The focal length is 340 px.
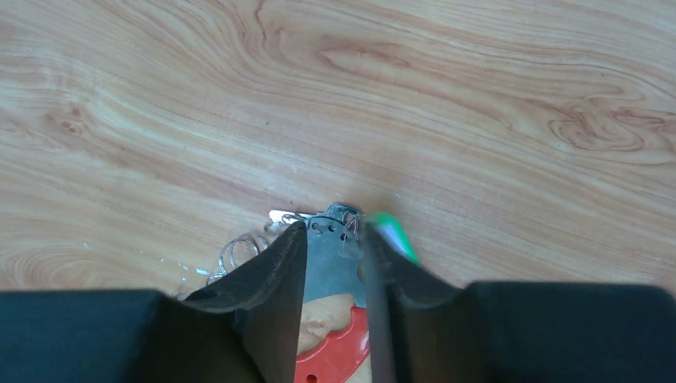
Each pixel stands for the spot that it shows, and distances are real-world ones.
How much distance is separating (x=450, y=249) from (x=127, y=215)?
195 mm

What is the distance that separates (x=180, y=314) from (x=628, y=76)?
221mm

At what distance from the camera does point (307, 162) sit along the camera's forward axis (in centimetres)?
19.4

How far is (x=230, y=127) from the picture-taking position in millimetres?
197

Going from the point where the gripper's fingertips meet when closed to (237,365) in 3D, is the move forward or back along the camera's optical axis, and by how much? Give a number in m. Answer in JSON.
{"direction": "back", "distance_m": 0.093}

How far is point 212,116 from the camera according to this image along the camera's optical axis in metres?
0.198

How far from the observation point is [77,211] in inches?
8.51

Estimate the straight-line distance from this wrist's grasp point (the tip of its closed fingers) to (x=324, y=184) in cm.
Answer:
4.9

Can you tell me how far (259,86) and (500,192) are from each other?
0.144 m

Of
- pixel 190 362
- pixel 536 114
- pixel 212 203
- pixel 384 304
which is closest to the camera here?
pixel 190 362

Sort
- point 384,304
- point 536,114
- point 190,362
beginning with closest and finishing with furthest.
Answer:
point 190,362 < point 384,304 < point 536,114

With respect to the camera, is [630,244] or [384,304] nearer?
[384,304]

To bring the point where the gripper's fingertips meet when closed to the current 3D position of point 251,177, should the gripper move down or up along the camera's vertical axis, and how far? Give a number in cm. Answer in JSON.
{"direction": "up", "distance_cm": 2.5}

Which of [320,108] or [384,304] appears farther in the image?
[320,108]

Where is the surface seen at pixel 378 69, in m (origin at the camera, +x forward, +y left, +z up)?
(0.183, -0.023, 0.064)

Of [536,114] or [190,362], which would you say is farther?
[536,114]

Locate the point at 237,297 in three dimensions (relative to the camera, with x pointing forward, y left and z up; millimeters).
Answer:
(71, 20, -22)

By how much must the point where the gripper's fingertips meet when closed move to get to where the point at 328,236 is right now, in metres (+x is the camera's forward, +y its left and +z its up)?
(0.045, -0.002, -0.009)

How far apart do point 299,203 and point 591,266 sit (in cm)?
16.2

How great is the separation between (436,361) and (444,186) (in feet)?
0.491

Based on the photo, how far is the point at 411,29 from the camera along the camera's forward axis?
0.586 ft

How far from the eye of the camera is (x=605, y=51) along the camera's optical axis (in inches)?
6.63

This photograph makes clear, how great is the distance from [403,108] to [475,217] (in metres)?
0.071

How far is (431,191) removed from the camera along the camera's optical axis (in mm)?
187

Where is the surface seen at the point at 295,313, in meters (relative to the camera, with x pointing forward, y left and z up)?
(0.103, 0.012, -0.037)

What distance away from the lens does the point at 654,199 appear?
173 millimetres

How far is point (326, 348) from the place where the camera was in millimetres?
203
